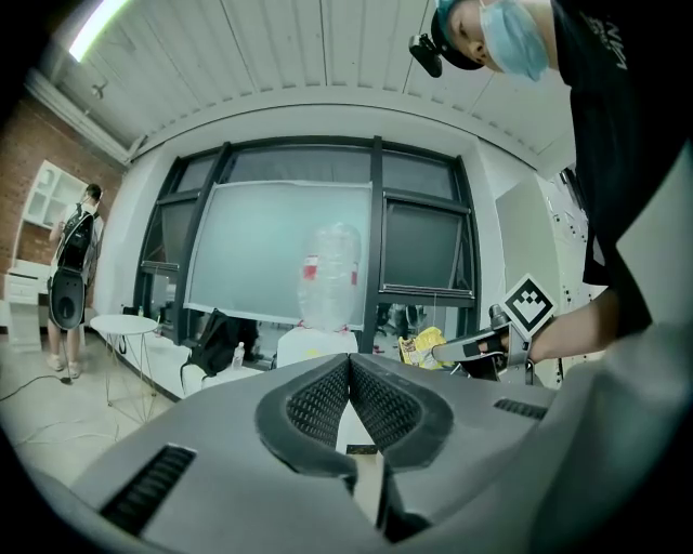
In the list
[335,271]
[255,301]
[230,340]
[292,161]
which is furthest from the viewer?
[292,161]

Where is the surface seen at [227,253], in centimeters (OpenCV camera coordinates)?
(-111.9, -20.4, 135.9)

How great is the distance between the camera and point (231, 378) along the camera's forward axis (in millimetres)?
940

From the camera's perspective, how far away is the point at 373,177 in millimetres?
1393

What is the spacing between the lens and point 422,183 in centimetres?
156.8

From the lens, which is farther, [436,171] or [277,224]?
[436,171]

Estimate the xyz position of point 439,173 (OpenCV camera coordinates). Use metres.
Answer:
(1.112, -1.208, 1.605)

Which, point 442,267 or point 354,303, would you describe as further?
point 442,267

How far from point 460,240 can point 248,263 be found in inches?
82.76

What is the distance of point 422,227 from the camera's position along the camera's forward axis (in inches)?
58.08

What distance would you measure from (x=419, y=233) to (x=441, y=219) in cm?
32.8

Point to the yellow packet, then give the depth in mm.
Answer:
[422,346], 272 mm

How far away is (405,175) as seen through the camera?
156.5 centimetres

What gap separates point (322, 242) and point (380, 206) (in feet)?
2.985

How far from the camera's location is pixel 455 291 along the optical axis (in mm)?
1271

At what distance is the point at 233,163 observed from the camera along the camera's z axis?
1543mm

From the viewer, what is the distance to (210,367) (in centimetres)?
88.8

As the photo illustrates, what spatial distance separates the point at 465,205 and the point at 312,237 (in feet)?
5.486
